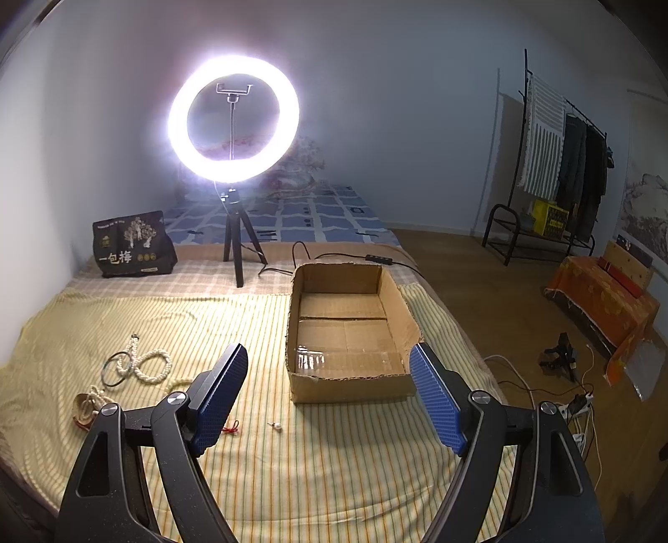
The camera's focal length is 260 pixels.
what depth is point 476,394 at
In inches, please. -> 2.8in
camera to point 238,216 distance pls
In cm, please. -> 50.8cm
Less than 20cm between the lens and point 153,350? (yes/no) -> No
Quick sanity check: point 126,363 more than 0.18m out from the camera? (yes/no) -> Yes
